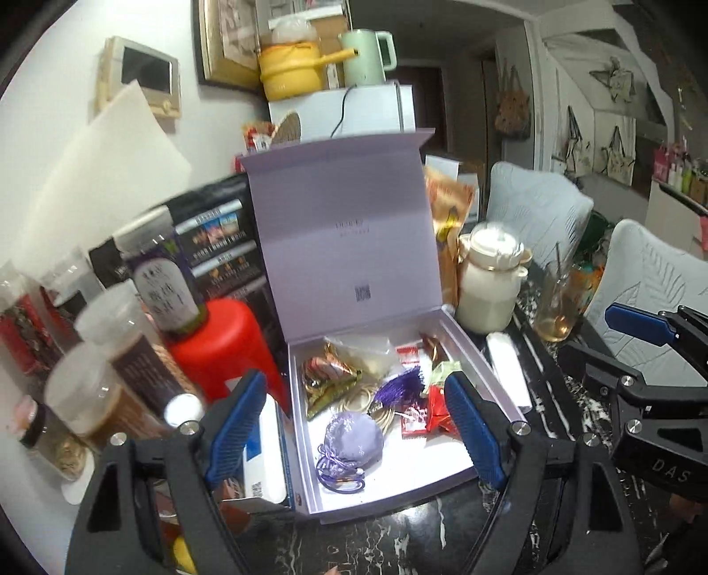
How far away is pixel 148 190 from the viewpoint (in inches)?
12.49

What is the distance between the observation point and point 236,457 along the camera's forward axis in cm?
7.8

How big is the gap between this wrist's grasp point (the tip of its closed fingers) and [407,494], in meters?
0.155

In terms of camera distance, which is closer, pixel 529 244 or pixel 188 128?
pixel 188 128

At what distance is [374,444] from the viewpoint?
245 mm

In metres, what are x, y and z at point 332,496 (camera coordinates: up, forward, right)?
(-0.203, 0.227, -0.020)

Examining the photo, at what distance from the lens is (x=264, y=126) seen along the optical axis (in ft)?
2.174

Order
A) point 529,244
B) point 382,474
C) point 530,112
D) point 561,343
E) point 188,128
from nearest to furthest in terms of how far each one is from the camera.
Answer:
point 382,474 < point 561,343 < point 188,128 < point 529,244 < point 530,112

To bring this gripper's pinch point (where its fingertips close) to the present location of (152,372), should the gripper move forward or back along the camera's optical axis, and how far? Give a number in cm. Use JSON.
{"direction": "forward", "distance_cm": 2.8}

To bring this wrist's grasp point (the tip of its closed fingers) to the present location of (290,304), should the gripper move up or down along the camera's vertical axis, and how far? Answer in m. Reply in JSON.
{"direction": "up", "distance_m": 0.028}

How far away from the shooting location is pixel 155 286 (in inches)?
7.27

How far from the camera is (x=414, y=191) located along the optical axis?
328 millimetres

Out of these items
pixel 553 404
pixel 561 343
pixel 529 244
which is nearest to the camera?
pixel 553 404

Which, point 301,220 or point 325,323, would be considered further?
point 325,323

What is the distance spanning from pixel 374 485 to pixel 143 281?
29.1 centimetres

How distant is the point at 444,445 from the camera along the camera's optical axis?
0.852 feet

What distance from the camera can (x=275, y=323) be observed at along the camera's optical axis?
0.363m

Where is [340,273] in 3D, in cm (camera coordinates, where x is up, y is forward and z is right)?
(3.2, 33.6, -1.4)

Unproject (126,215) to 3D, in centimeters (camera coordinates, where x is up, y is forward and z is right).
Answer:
(12.1, 27.7, -32.6)

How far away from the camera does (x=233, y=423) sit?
80mm

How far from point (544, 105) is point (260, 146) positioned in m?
1.819

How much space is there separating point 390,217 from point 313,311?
0.153 metres

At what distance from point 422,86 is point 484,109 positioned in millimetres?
1063

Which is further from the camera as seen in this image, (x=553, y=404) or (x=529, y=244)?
(x=529, y=244)

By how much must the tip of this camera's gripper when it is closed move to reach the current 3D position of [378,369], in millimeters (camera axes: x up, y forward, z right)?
(-48, 181, 30)

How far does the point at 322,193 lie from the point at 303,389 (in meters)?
0.250

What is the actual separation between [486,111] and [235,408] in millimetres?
3325
